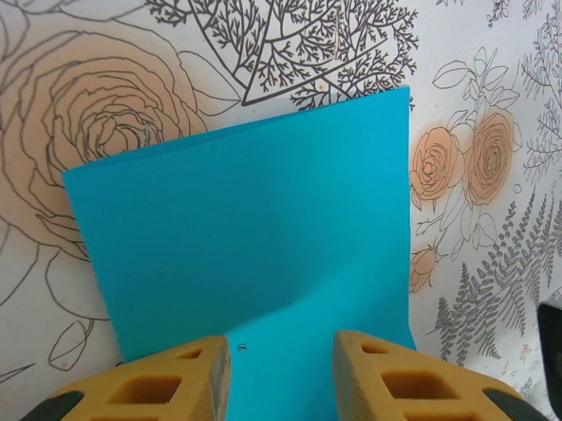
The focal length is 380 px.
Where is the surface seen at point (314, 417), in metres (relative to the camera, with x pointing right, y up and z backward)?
(0.011, -0.069, -0.123)

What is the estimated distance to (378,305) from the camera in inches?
5.13

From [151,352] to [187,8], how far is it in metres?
0.07

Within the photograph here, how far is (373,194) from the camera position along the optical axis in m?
0.11

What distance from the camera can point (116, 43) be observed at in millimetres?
65

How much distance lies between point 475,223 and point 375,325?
2.63 inches

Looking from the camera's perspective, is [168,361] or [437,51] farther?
[437,51]

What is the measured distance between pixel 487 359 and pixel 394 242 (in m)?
0.13

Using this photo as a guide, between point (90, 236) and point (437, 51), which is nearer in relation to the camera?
point (90, 236)

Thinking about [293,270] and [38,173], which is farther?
[293,270]

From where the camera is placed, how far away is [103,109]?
0.07 meters

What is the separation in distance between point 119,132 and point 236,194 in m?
0.03

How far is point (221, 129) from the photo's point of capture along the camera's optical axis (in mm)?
80

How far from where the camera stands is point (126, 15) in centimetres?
6.5

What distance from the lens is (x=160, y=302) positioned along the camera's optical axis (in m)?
0.08

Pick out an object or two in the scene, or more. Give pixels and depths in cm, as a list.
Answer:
- turquoise sheet (250, 241): 9.0 cm

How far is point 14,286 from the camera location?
0.06m

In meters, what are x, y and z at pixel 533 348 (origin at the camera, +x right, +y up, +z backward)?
(0.170, -0.093, -0.252)
